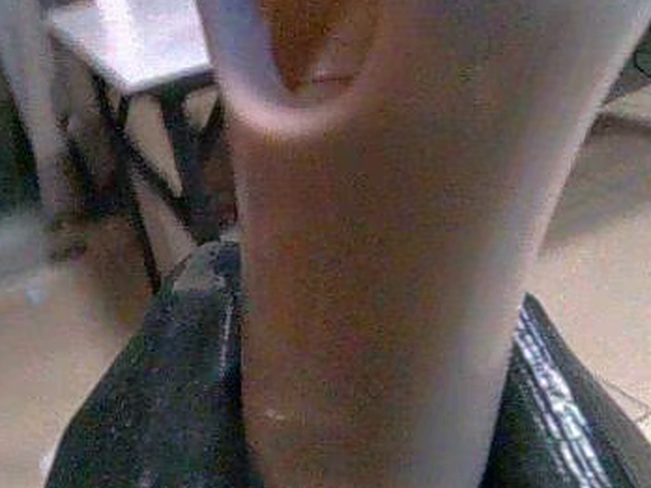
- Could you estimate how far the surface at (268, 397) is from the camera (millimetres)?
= 61
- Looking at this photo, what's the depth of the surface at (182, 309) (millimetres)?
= 70
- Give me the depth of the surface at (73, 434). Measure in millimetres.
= 64
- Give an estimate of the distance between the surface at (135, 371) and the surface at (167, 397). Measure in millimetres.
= 5
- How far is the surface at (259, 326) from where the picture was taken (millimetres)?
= 60
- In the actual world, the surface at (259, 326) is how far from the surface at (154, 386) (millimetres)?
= 11
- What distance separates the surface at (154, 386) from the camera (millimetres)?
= 63
